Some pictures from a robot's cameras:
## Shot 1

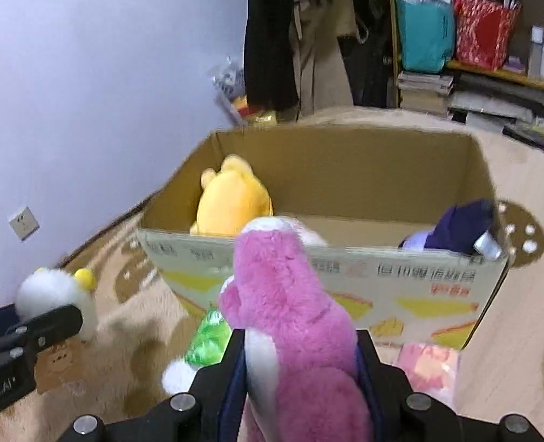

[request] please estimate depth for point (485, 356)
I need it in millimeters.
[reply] ~199 mm.
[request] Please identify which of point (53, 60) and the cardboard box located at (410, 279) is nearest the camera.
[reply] The cardboard box located at (410, 279).
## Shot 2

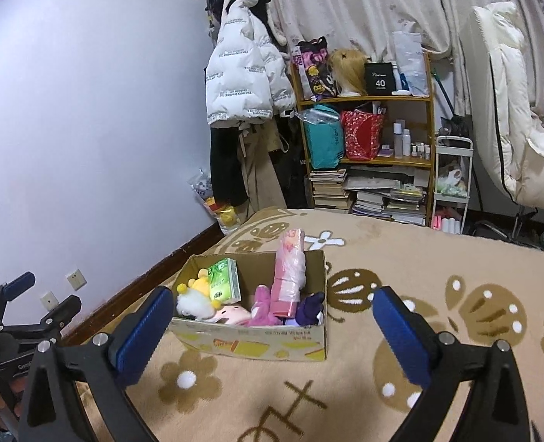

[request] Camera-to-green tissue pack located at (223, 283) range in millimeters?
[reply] ~365 mm.
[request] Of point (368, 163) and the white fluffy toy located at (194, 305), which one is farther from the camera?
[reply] Point (368, 163).
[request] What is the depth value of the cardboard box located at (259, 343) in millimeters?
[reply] ~292 mm.
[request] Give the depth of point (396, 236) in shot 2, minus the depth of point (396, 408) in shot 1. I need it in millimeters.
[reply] 467 mm.
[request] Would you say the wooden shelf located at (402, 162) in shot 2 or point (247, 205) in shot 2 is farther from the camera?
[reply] Point (247, 205) in shot 2.
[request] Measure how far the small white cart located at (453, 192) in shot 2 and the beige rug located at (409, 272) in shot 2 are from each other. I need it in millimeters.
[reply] ~767 mm.
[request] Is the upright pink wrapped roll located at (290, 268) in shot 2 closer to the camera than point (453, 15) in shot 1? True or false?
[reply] True.
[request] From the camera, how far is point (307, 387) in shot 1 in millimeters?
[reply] ~77 mm.
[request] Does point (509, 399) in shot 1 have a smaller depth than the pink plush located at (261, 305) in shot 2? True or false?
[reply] True.
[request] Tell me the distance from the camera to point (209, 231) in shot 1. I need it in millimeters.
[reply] ~276 mm.
